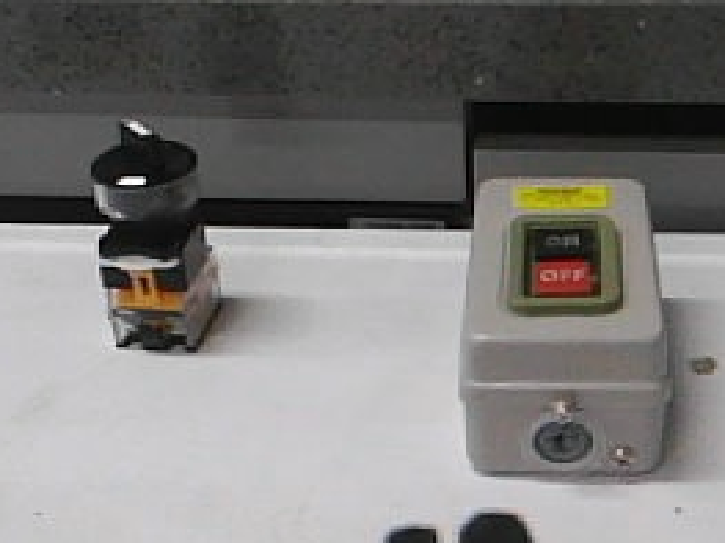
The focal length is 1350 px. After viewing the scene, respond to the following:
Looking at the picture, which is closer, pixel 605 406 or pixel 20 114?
pixel 605 406

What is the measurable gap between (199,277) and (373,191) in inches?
3.70

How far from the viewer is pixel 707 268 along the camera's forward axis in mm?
484

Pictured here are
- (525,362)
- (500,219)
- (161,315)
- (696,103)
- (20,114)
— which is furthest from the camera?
(20,114)

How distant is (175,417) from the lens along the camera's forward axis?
430mm

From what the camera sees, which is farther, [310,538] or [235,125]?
[235,125]

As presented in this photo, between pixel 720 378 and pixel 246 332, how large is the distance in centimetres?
16.2

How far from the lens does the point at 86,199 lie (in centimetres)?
55.4

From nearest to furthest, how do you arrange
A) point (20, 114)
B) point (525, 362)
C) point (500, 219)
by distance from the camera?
point (525, 362) < point (500, 219) < point (20, 114)

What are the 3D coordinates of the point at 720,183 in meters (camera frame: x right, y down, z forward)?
(0.135, -0.033, 0.499)

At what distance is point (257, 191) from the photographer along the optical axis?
53.4 cm

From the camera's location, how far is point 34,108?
536mm

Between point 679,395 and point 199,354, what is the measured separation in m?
0.160

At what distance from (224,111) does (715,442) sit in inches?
8.96

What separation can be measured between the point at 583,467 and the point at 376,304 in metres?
0.123

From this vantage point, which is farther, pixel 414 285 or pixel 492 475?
pixel 414 285

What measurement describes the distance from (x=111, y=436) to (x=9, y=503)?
0.124 ft

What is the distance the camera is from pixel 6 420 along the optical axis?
43.6 centimetres

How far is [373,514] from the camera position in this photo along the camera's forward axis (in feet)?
1.252

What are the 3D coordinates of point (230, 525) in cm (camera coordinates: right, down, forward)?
(-3.7, 7.1, 38.3)

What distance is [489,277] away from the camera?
395 millimetres

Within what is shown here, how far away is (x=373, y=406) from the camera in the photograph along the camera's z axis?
0.426 metres

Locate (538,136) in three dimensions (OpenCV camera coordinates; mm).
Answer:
(67, -51, 506)
